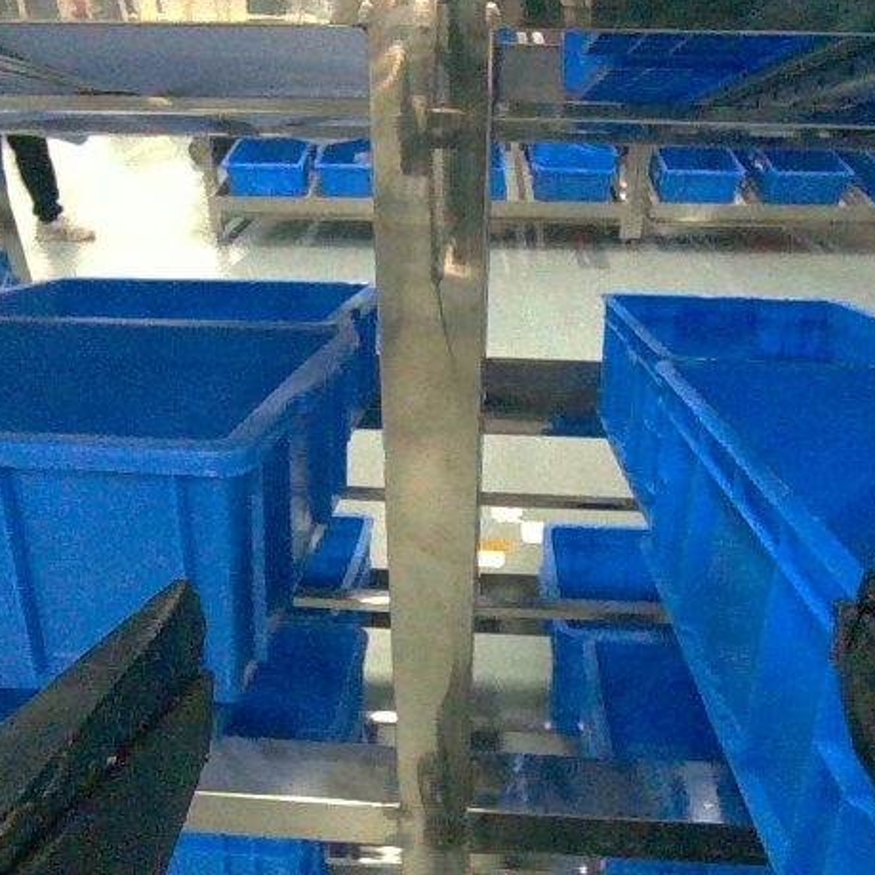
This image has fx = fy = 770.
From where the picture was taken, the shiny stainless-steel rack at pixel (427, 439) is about 11.7 inches away.
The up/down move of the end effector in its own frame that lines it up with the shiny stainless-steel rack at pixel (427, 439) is 3.2 inches down.
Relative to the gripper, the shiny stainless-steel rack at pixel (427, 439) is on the left.
